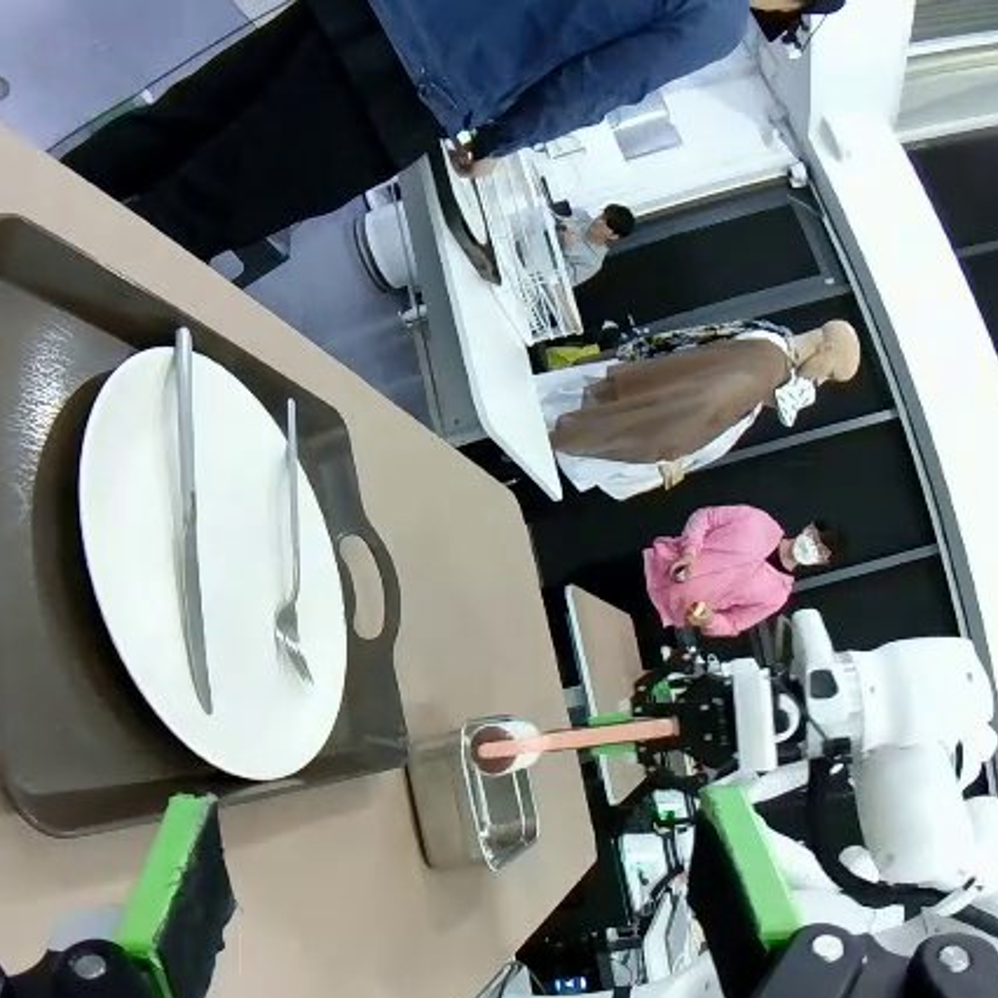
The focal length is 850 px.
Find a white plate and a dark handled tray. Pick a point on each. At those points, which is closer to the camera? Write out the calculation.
White plate: pixel (270, 720), depth: about 48.2 cm
Dark handled tray: pixel (87, 760), depth: about 35.6 cm
Compare the depths: 35.6 < 48.2
Closer to the camera: dark handled tray
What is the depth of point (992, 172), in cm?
370.6
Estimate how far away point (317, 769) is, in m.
0.53
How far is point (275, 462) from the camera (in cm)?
56.6
